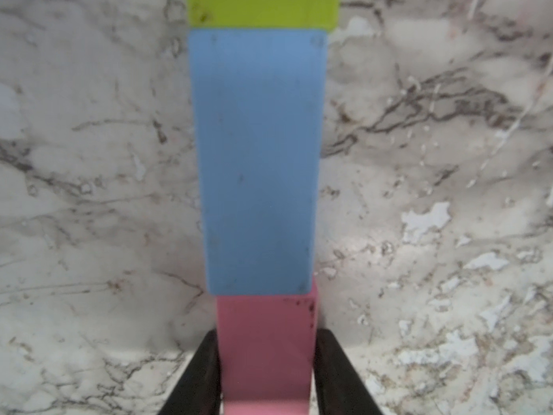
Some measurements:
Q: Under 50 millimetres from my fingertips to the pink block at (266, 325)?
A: yes
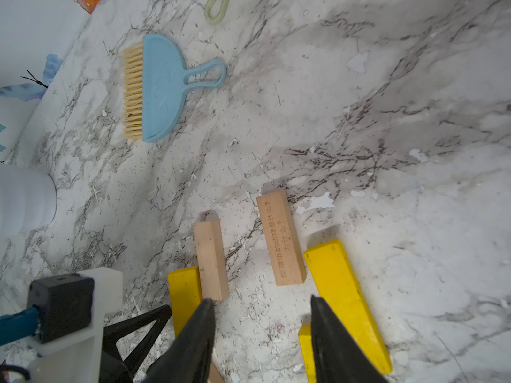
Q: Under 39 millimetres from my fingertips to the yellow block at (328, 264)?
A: no
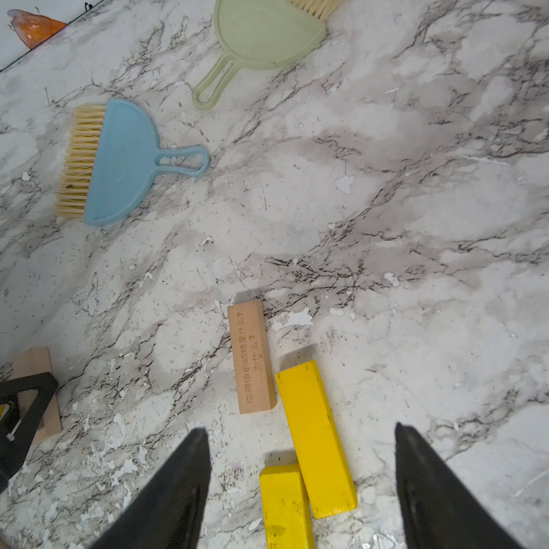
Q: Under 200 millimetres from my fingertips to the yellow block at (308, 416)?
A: yes
